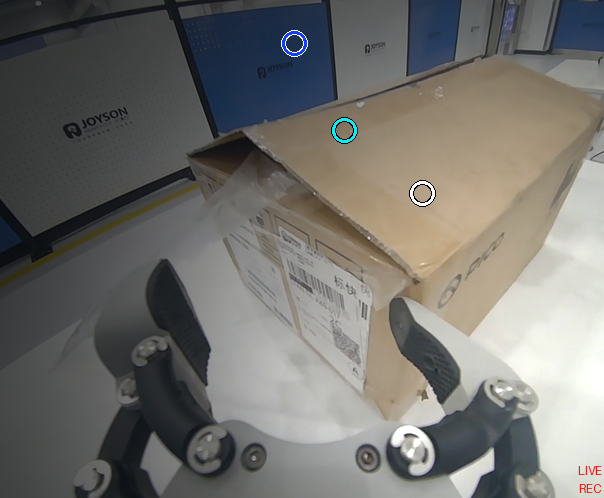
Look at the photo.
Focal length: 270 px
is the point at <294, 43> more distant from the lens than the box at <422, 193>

yes

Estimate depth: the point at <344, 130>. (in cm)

14

